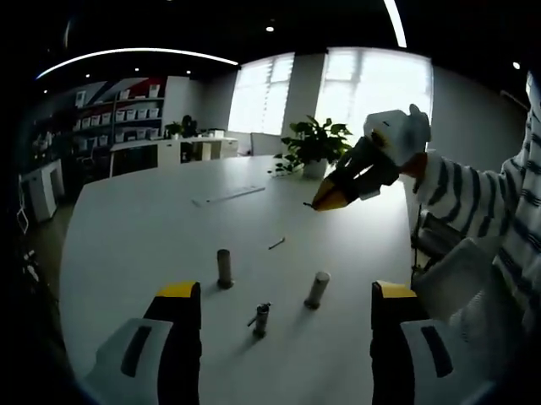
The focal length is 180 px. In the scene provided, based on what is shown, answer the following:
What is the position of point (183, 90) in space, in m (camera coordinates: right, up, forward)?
(-2.923, 3.380, 3.806)

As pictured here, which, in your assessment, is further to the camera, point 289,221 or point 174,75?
point 174,75

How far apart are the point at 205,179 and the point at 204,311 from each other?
621mm

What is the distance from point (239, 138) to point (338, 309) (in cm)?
421.9

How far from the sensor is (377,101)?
2.018 metres

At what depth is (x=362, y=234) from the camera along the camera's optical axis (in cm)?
47.7

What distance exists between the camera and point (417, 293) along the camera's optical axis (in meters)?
0.265

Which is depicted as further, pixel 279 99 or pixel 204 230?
pixel 279 99

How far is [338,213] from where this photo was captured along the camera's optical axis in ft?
1.937

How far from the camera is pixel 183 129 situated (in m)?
2.704

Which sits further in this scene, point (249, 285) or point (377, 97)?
point (377, 97)

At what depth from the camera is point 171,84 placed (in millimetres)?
3435

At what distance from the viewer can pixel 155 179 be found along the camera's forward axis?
2.095ft

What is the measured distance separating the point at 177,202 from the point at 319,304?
0.472 meters

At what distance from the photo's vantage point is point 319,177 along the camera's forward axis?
1.023 m

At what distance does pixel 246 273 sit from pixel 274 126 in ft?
11.225

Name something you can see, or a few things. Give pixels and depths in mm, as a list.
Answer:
- potted plant (314, 143): 927 mm

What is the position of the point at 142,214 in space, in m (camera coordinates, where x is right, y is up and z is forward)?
(-0.385, -0.022, 0.379)
